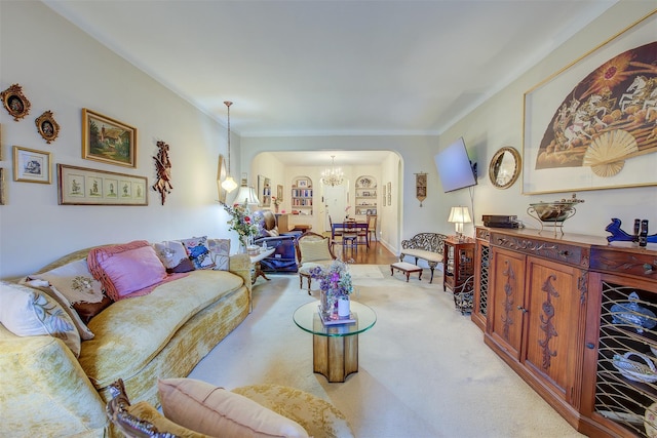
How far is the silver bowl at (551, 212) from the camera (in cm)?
197.5
